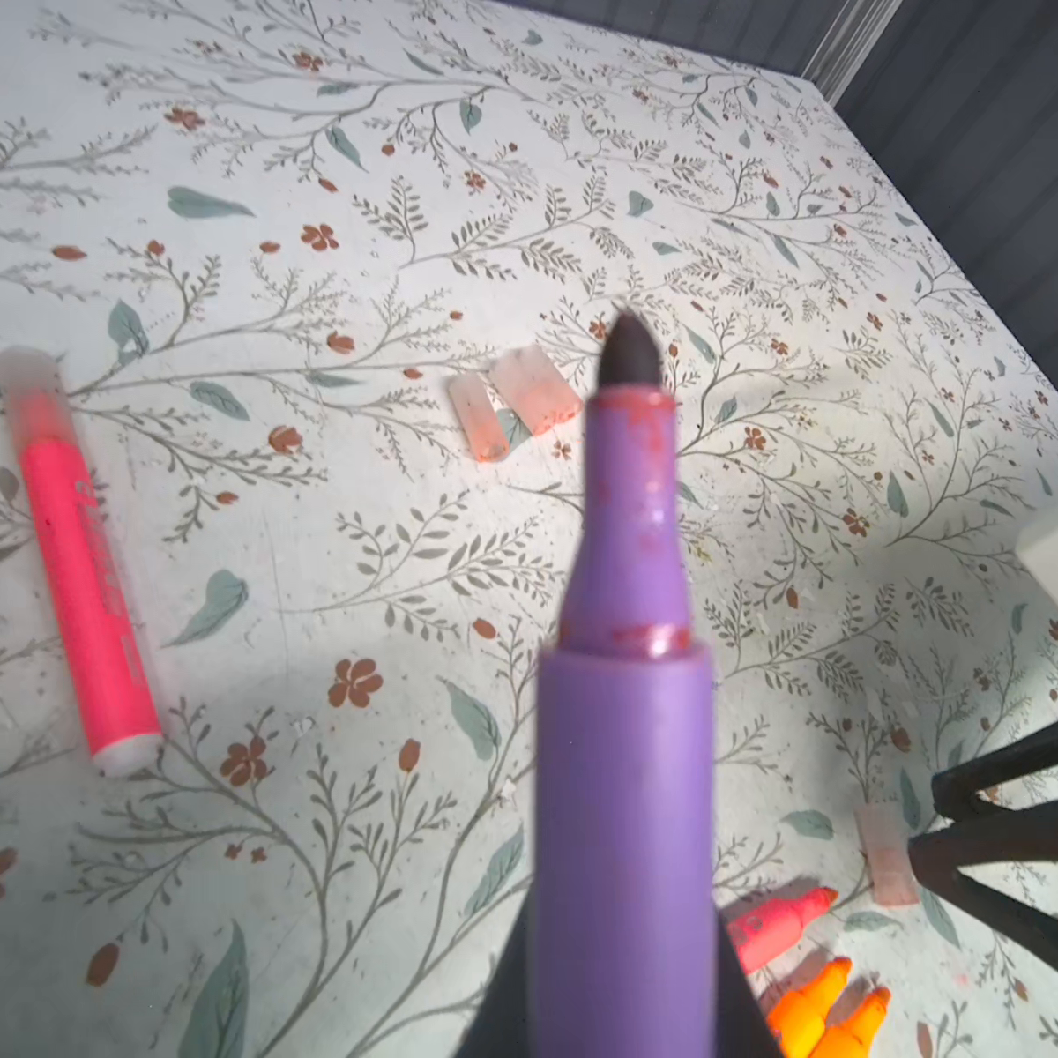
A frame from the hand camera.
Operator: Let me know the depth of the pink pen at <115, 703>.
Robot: Approximately 0.160 m.
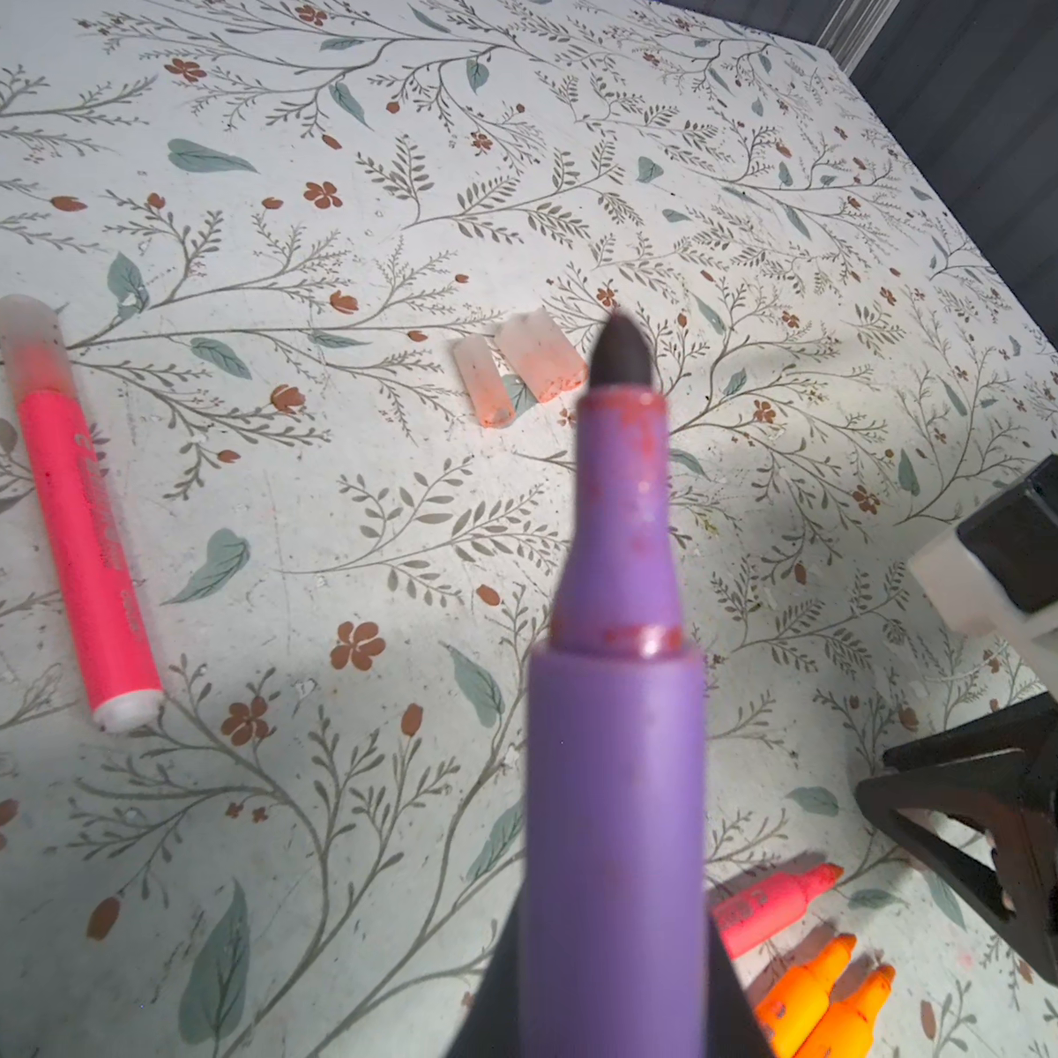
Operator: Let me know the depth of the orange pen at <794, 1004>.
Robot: Approximately 0.191 m.
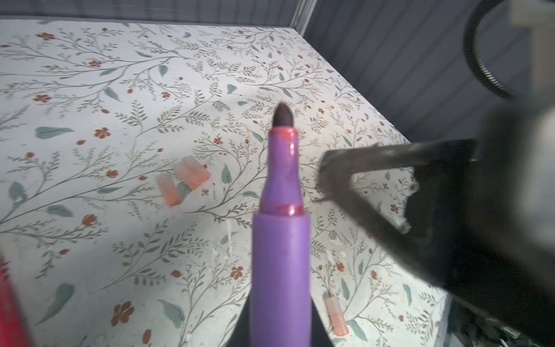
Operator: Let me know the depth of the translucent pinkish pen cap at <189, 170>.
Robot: Approximately 0.252 m.
